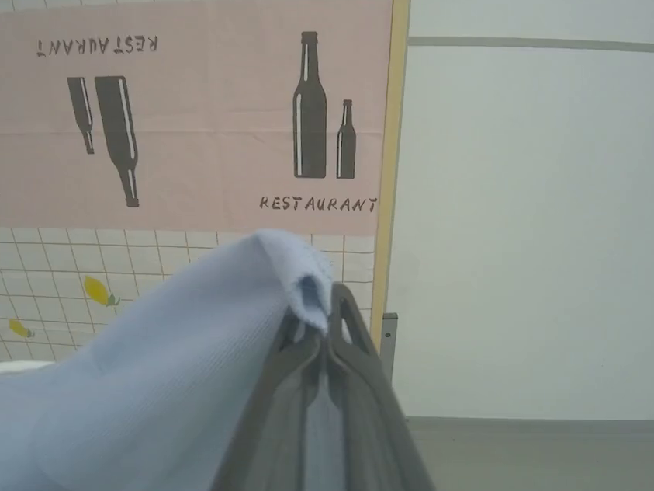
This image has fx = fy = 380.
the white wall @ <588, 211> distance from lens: 738 mm.
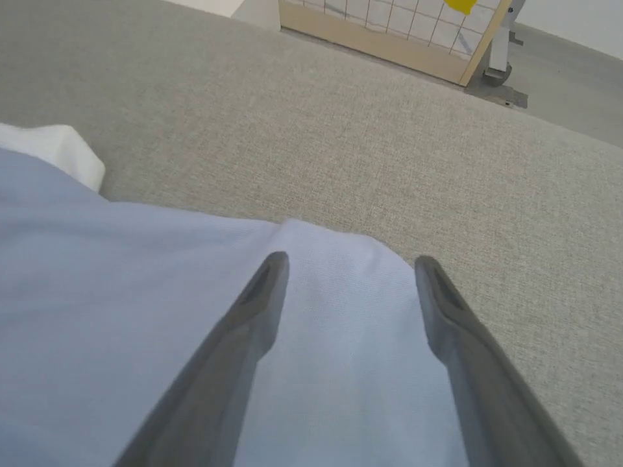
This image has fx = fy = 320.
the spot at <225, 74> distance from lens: 237 mm.
